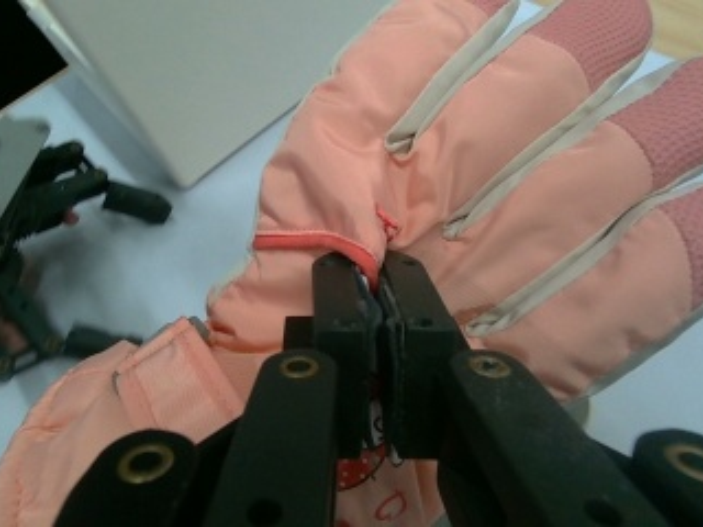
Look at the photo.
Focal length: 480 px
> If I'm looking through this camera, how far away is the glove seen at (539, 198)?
Approx. 99 mm
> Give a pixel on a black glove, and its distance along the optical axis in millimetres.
Black glove not visible
